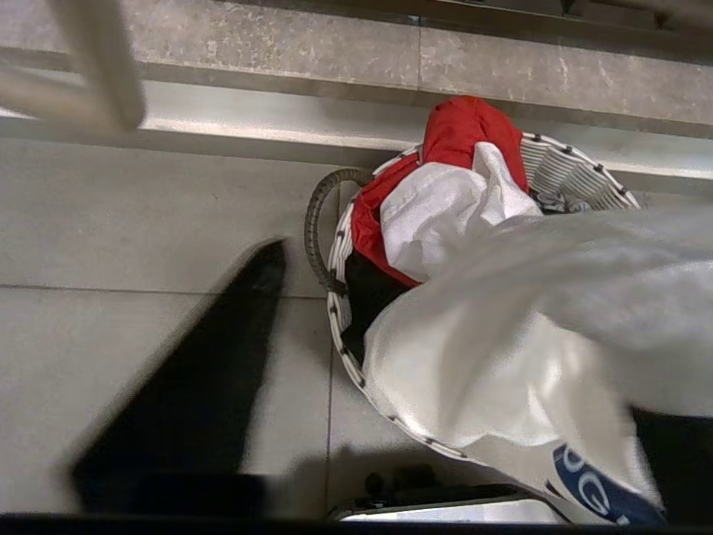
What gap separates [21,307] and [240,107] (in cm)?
44.0

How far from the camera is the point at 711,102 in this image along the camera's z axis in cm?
65.2

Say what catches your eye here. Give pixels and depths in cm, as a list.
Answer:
- floor tiles (105, 215): 80.3 cm
- red cloth (466, 134): 50.2 cm
- ledge (587, 75): 64.0 cm
- laundry basket (566, 175): 56.2 cm

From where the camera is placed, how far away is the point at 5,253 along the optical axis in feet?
2.54

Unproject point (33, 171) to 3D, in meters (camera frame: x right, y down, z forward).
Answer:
(-0.513, -0.153, 0.814)

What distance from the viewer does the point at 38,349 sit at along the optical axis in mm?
742

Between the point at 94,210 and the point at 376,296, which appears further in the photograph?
the point at 94,210

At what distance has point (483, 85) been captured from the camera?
627mm

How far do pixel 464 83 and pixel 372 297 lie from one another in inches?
12.27

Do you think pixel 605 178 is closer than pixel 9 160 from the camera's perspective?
Yes

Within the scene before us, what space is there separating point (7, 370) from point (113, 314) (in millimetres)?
157

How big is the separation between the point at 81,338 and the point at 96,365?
47 mm

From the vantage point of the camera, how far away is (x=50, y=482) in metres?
0.70

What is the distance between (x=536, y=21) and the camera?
1.970 feet

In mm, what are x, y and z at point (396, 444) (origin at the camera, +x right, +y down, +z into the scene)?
(61, 267, 723)

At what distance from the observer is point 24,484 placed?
27.33 inches

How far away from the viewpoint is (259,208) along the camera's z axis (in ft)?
2.69
